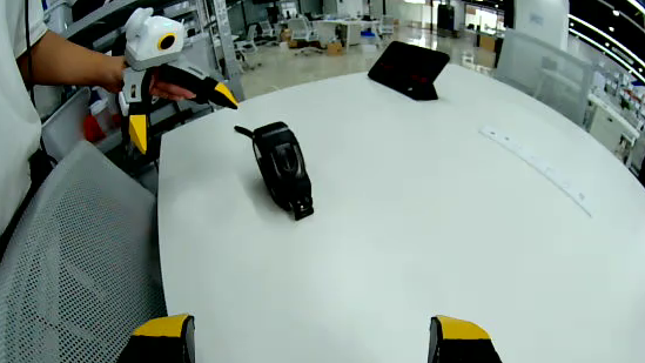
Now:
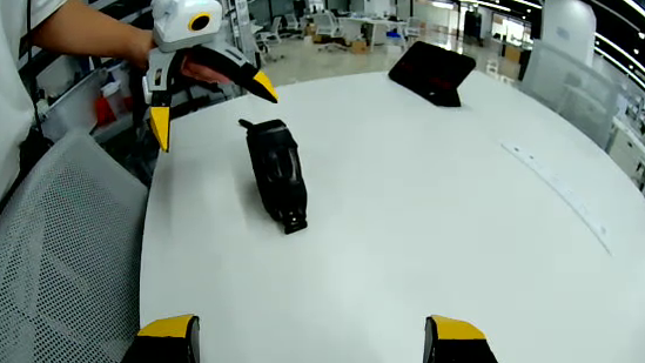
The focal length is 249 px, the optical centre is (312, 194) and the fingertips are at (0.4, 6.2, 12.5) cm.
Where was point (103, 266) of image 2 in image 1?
[120, 272]
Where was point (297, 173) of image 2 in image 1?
[302, 166]
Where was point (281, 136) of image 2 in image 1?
[285, 135]
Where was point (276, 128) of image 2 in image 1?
[279, 129]
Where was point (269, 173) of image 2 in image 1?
[279, 168]
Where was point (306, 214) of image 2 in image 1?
[312, 201]
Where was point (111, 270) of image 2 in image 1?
[128, 276]
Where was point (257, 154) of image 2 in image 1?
[265, 152]
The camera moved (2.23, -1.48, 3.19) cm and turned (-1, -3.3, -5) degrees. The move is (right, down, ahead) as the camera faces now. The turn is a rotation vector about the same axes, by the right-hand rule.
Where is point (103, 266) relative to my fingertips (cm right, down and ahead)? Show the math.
In image 1: (120, 272)
Lens distortion: too large to triangulate
Estimated depth ≈ 19.9 cm
Right of the camera ≈ -23.6 cm
Down from the camera ≈ 8.1 cm
From the fingertips = (right, down, depth) - fingertips = (-23.6, 8.1, 19.9) - (0.4, 6.2, 12.5) = (-24.0, 1.9, 7.4) cm
Between the fingers? no
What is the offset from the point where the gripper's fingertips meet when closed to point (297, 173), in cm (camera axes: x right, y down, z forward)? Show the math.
In image 1: (302, 166)
Lens distortion: small
Without the rotation = (302, 166) rotated by (1, 3.3, 5) degrees = (319, 161)
Shift in x = 319 - 297 = 22 px
Pixels from centre = 319 - 312 = 7 px
Depth = (focal length × move right - pixels from centre × move ahead) / shift = (249 × 2.23 - 7 × 3.19) / 22 = (555.27 - 22.33) / 22 = 532.94 / 22 = 24.2 cm
Right of the camera = (x - centre x) × depth / focal length = (297 - 312) × 24.2 / 249 = -1.5 cm
Down from the camera = (y - centre y) × depth / focal length = (173 - 194) × 24.2 / 249 = -2.0 cm
From the fingertips = (right, down, depth) - fingertips = (-1.5, -2.0, 24.2) - (0.4, 6.2, 12.5) = (-1.9, -8.2, 11.7) cm
Between the fingers? no
